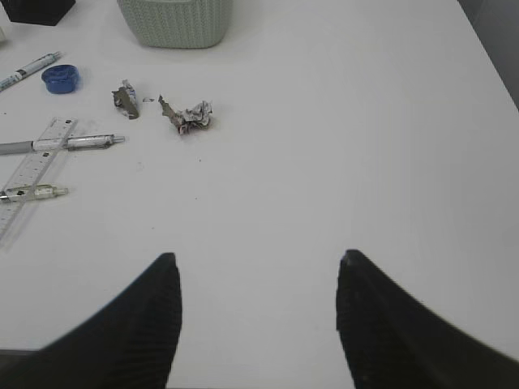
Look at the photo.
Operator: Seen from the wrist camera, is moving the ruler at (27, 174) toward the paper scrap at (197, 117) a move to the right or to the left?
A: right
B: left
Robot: A
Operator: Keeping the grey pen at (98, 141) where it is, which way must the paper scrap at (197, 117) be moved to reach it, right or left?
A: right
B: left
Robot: B
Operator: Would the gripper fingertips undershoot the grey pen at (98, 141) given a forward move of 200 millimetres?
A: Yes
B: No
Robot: A
